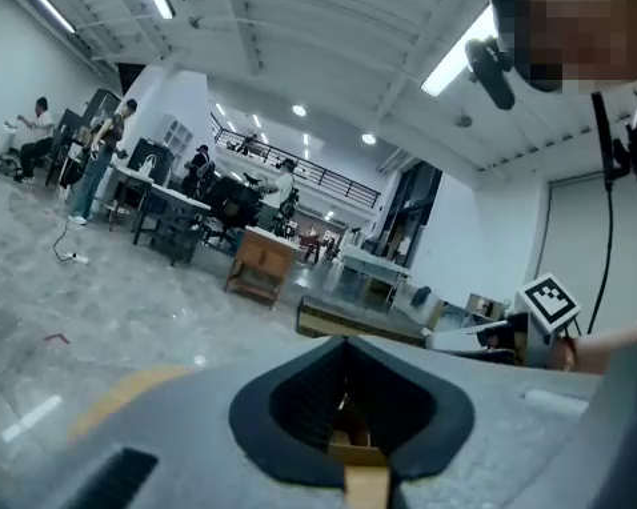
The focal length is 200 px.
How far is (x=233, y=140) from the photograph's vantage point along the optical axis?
18.332 feet

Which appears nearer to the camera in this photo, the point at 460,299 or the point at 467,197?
the point at 460,299

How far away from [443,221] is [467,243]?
91.6cm

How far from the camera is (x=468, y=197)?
2.72 m

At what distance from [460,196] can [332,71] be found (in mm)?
2880

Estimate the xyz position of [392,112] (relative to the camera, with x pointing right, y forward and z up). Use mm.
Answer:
(939, 2155, 1870)

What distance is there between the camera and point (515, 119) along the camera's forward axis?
4.026 feet

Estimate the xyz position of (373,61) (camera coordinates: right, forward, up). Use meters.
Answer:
(0.508, 1.462, 1.947)

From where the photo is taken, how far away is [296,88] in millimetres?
2200

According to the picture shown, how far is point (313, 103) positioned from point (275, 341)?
110.61 inches

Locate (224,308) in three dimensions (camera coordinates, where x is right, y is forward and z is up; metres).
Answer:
(-0.866, 1.786, -0.502)

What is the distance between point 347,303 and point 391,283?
1218mm

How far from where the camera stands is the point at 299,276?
10.079 feet

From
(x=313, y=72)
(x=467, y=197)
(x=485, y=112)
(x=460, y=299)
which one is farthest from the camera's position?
(x=467, y=197)

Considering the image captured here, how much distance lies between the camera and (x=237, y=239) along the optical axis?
9.712ft

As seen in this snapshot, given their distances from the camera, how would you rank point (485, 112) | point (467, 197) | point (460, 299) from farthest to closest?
point (467, 197) → point (460, 299) → point (485, 112)

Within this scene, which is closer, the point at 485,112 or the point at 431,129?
the point at 485,112

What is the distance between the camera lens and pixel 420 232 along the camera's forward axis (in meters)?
4.41

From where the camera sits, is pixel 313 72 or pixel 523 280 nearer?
pixel 523 280

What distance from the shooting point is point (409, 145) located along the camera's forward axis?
234.8 cm

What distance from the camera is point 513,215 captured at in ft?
5.73

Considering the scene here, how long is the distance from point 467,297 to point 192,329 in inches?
115.29

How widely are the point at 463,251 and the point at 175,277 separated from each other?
12.063 feet
